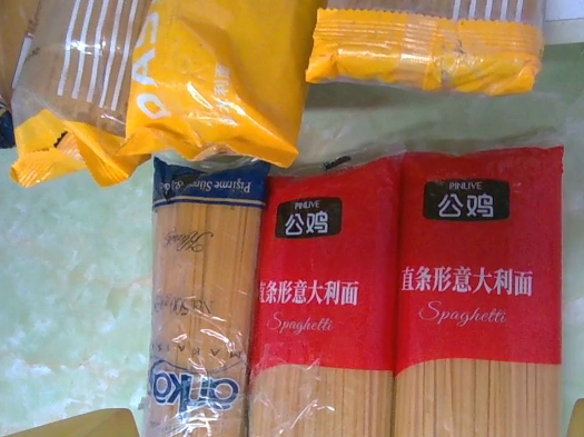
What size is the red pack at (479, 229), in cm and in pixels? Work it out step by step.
Actual size ≈ 9.9 cm
Edges: (479, 358), (480, 152)
Size in pixels = √((480 - 479)² + (358 - 152)²) = 206 px
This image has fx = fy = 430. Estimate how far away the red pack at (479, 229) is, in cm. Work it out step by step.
Distance = focal length × actual size / size in pixels = 430 × 9.9 / 206 = 20.7 cm
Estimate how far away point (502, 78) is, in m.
0.156
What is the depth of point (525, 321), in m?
0.193
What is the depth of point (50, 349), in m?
0.297
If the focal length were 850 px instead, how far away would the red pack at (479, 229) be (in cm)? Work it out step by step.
Distance = focal length × actual size / size in pixels = 850 × 9.9 / 206 = 40.8 cm
